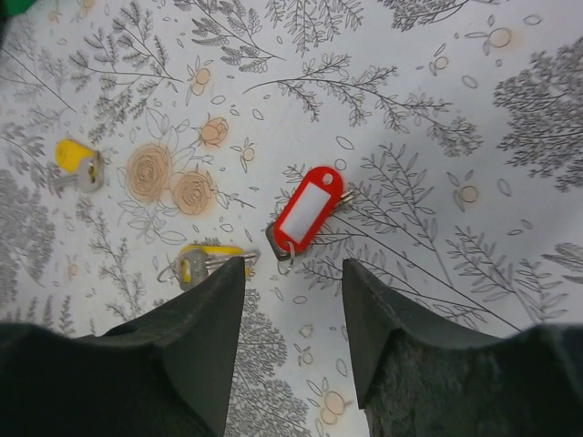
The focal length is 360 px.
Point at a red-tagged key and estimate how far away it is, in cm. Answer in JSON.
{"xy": [316, 196], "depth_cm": 18.4}
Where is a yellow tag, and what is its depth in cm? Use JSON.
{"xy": [69, 152], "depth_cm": 26.1}
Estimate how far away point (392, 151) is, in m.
0.17
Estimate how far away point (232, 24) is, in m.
0.22
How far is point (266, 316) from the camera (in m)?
0.19
